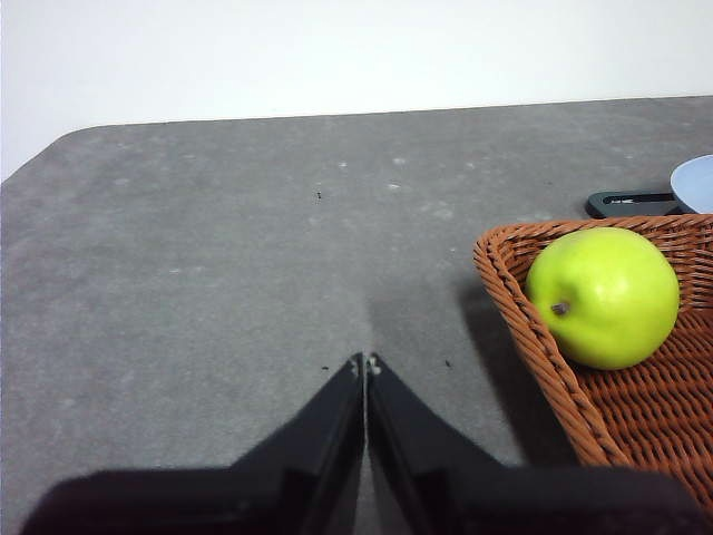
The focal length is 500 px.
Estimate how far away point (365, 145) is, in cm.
62.8
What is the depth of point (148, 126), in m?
0.703
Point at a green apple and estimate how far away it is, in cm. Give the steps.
Pixel: (602, 297)
Opposite edges: (564, 234), (650, 355)
Apparent size = √((650 − 564)² + (355 − 234)²) = 148 px
Actual size ≈ 7.2 cm
Depth = focal length × actual size / apparent size = 500 × 7.2 / 148 = 24.3 cm
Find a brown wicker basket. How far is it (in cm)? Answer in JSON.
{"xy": [635, 414], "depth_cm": 25.2}
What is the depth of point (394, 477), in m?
0.087
